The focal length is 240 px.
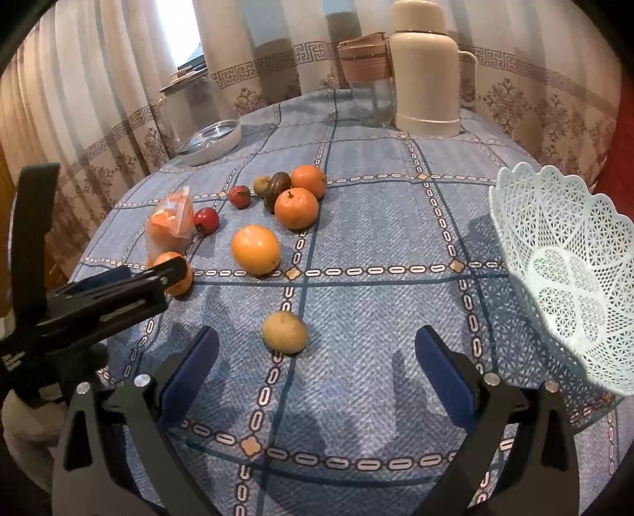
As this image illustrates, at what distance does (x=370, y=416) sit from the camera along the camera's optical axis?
10.9 cm

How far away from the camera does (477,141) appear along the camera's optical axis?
295 millimetres

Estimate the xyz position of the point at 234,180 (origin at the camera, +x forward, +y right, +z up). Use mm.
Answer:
(322, -114, 113)

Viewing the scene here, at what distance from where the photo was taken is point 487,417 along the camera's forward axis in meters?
0.045

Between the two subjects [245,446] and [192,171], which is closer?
[245,446]

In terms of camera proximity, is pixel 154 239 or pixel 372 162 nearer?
pixel 154 239

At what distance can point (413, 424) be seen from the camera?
10.0cm

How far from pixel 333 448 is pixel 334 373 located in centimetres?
4.6

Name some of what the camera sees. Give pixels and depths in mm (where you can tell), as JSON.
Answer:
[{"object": "pink-lidded glass jar", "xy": [367, 79]}, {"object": "white lattice basket", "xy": [571, 274]}, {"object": "cream thermos", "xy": [426, 72], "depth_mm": 259}, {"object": "small yellow-brown fruit", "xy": [285, 332], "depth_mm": 137}]

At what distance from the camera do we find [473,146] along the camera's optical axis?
0.925 feet

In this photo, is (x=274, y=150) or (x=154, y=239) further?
(x=274, y=150)

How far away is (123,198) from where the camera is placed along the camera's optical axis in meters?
0.370

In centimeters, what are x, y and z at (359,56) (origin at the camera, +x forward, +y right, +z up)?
(28.5, 7.2, 32.4)

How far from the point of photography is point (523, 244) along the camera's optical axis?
0.150 m

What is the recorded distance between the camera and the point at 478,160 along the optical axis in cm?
25.4

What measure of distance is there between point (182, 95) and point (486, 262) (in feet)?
1.729

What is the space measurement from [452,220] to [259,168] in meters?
0.262

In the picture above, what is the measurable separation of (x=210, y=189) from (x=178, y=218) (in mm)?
124
